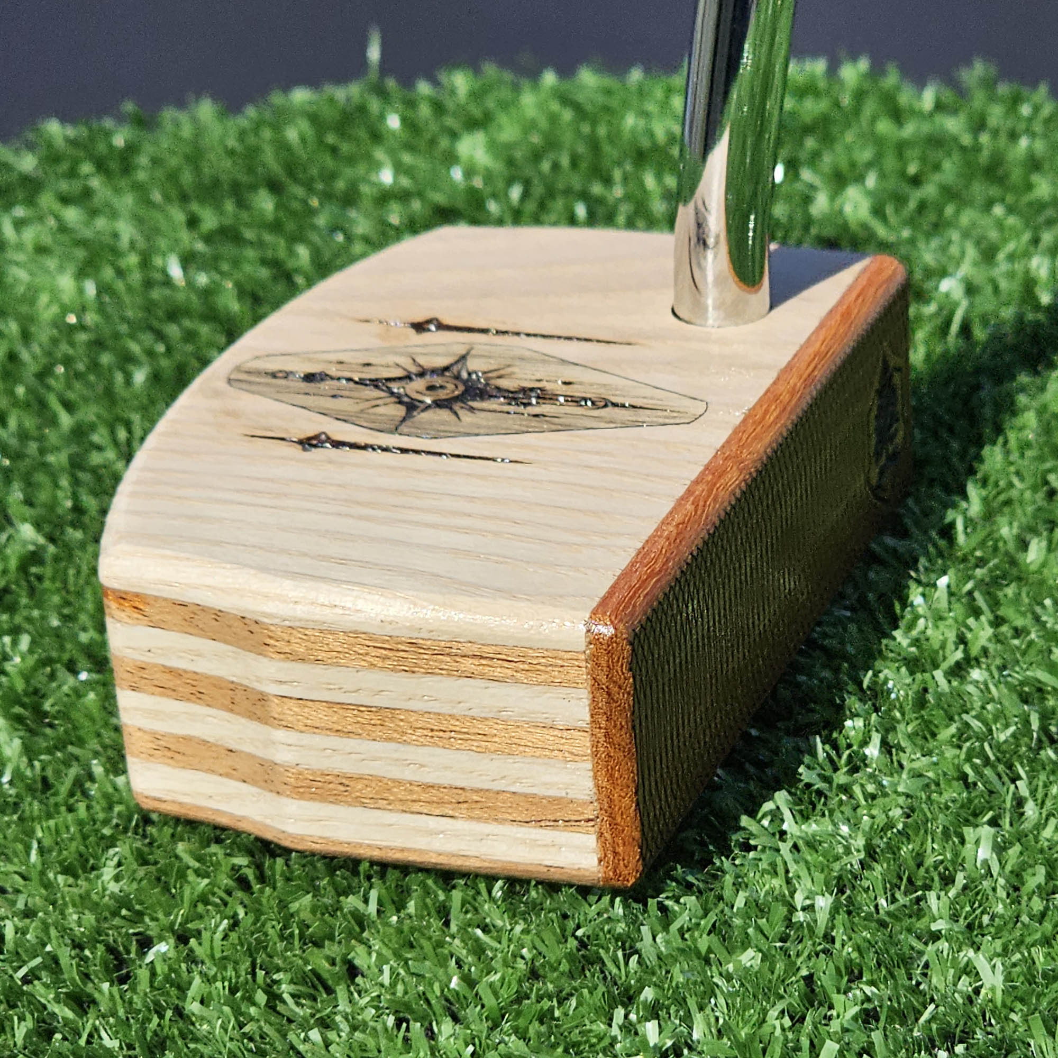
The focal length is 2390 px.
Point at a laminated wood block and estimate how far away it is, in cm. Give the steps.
Position in the image: (493, 545)
Endpoints: (125, 716), (905, 354)
Apparent span = √((905 − 125)² + (716 − 354)²) = 860 px
Physical span ≈ 8.1 cm
Distance = focal length × physical span ÷ apparent span = 2390 × 8.1 ÷ 860 = 22.5 cm
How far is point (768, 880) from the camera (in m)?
0.23
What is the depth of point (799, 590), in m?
0.24
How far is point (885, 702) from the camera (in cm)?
24.6
